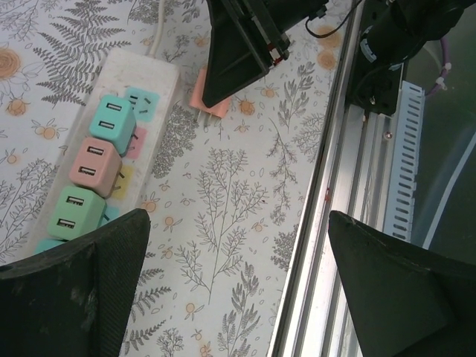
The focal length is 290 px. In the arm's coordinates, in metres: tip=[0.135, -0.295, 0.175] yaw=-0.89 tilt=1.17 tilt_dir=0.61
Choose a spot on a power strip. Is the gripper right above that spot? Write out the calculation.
Power strip: at (160, 82)
Going straight down, the gripper lands at: (211, 243)
Gap right in the picture ≈ -0.064 m
Gap up in the picture ≈ 0.165 m
Picture right, in the arm's axes = (cos(yaw), sin(yaw)) = (cos(-0.89), sin(-0.89)) = (0.629, -0.777)
Picture up, in the arm's axes = (-sin(yaw), cos(yaw)) = (0.777, 0.629)
Move = gap right * picture right + gap up * picture up = -0.064 * (0.629, -0.777) + 0.165 * (0.777, 0.629) = (0.088, 0.154) m
Target = tip + move = (0.135, -0.295) + (0.088, 0.154) = (0.223, -0.141) m
Length of the move = sqrt(0.088^2 + 0.154^2) = 0.177 m
Lined up (within 0.02 m)? 0.177 >= 0.02, so no
